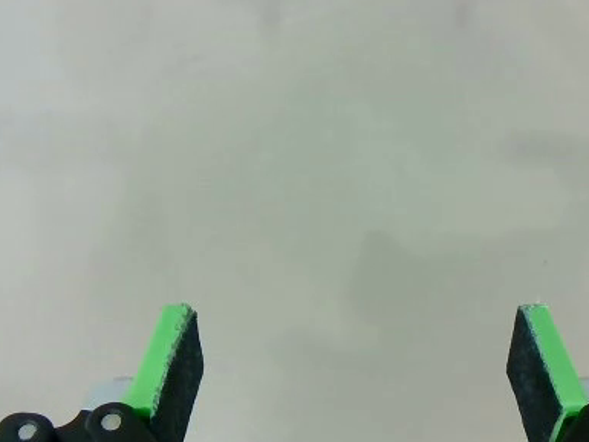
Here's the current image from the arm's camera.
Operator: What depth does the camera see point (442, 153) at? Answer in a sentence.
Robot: Relative to the camera, point (442, 153) sits at a depth of 281 mm.
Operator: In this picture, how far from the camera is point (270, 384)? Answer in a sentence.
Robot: From the viewpoint of this photo, point (270, 384) is 306 mm away.
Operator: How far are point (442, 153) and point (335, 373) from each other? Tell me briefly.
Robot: Straight-line distance, point (442, 153) to point (335, 373): 136 mm.
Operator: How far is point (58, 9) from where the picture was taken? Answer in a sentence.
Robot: Point (58, 9) is at a depth of 262 mm.
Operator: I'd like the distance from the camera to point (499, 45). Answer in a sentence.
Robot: The camera is separated from point (499, 45) by 269 mm.
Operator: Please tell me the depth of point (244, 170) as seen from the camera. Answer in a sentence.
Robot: The distance between the lens and point (244, 170) is 281 mm.
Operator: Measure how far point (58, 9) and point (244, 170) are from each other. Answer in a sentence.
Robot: distance from point (58, 9) to point (244, 170) is roughly 133 mm
